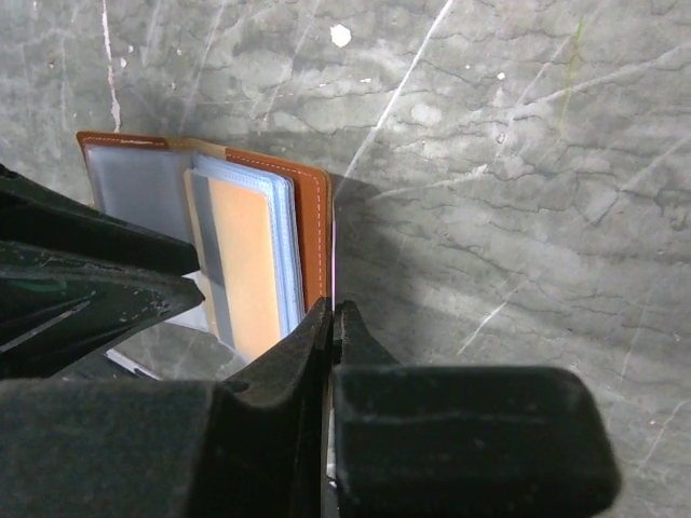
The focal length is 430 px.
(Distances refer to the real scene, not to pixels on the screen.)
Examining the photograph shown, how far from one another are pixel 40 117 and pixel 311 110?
177 millimetres

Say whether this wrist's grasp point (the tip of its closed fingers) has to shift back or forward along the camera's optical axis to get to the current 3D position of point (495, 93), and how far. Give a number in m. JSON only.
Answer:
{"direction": "back", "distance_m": 0.020}

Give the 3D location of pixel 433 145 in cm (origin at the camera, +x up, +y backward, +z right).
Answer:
(3.8, -14.4, 2.7)

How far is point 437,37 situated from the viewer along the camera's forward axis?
0.13 metres

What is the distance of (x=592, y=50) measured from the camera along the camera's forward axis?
11.5 centimetres

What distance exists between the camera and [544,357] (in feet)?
0.51

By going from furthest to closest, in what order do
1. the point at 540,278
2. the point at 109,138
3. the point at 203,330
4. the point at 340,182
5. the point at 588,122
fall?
the point at 203,330, the point at 109,138, the point at 340,182, the point at 540,278, the point at 588,122

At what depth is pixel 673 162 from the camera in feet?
0.38

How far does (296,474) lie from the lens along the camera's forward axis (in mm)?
61

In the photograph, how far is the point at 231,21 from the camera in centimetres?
15.9

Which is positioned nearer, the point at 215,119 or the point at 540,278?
the point at 540,278

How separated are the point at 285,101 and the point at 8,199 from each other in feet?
0.36

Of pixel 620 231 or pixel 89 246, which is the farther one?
pixel 89 246

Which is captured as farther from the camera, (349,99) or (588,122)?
(349,99)

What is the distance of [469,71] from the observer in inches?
5.13

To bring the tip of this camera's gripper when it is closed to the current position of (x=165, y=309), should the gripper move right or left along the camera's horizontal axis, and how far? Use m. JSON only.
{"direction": "left", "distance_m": 0.074}

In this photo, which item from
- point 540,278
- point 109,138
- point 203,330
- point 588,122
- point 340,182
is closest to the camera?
point 588,122

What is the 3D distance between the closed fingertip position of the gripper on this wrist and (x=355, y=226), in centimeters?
3.6

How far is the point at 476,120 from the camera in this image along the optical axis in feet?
0.44

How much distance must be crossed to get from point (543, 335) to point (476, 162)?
2.64 inches

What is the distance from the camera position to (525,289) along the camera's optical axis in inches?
5.88

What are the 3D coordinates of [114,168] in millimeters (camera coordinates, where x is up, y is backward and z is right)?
(43, -208, -118)

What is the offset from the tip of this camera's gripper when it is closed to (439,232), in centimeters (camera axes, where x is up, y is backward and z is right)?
(2.5, -0.6, 3.5)

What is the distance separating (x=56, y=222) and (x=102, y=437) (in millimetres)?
173

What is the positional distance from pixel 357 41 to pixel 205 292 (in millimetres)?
137

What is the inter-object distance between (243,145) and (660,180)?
5.86 inches

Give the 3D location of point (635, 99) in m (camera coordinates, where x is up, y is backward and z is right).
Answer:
(0.043, -0.115, 0.077)
